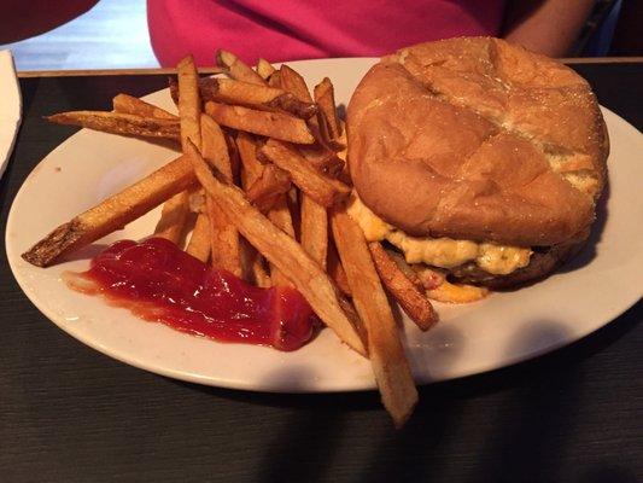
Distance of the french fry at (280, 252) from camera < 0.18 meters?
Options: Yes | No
No
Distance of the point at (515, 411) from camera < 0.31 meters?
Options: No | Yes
No
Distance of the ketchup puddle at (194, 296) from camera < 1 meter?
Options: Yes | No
Yes
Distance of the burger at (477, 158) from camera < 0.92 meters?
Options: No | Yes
Yes
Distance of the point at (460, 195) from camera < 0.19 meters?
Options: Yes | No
No
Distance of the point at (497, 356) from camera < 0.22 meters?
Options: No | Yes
No
